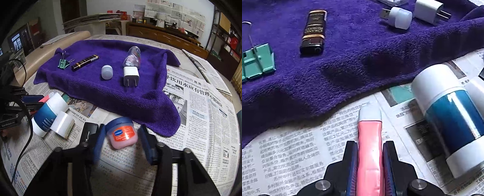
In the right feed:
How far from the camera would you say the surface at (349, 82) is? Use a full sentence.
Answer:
The surface at (349, 82) has a depth from the camera of 5.7 inches.
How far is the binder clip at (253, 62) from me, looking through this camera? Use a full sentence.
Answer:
From where the picture was taken, the binder clip at (253, 62) is about 6.4 inches away.
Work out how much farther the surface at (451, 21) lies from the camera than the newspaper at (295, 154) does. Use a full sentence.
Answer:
Taking the newspaper at (295, 154) as the reference, the surface at (451, 21) is farther away by 4.0 inches.
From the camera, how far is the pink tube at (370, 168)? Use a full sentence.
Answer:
The range from the camera to the pink tube at (370, 168) is 4.3 inches.
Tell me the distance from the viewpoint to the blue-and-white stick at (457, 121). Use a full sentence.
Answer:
The distance between the lens and the blue-and-white stick at (457, 121) is 4.3 inches.
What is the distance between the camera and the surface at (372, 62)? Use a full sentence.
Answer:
The distance between the camera and the surface at (372, 62) comes out to 5.6 inches.
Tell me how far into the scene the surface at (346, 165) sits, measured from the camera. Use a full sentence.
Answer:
The surface at (346, 165) is at a depth of 3.7 inches.
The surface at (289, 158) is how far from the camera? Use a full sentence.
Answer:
From the lens, the surface at (289, 158) is about 5.0 inches away.
